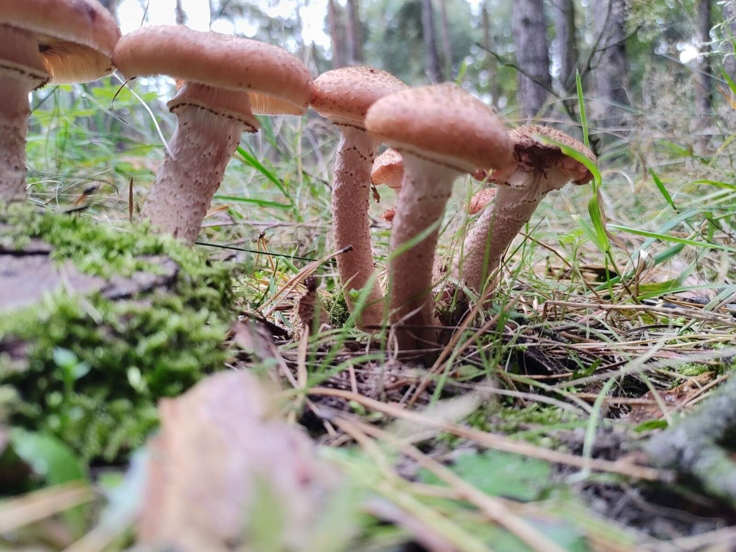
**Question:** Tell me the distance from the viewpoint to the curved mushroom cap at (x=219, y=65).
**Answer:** 23.7cm from the camera.

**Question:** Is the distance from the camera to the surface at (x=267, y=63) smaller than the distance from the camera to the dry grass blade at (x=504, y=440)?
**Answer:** Nope.

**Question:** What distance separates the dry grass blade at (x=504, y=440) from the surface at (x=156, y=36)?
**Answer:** approx 18.7cm

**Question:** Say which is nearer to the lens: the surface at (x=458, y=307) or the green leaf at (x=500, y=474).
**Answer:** The green leaf at (x=500, y=474) is closer to the camera.

